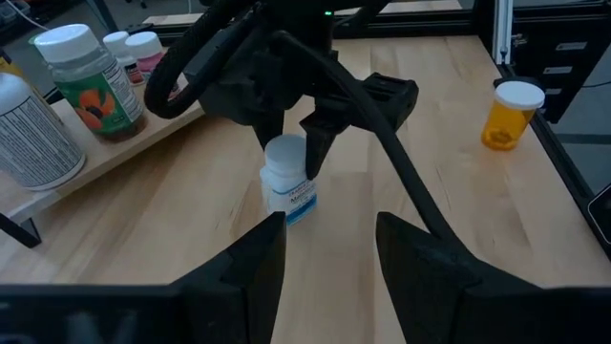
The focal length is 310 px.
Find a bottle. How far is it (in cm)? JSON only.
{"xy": [289, 191], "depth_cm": 27.5}
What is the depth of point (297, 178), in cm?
26.9
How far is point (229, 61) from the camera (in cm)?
17.6
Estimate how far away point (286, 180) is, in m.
0.267
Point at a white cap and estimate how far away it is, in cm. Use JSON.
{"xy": [67, 42], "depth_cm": 28.0}
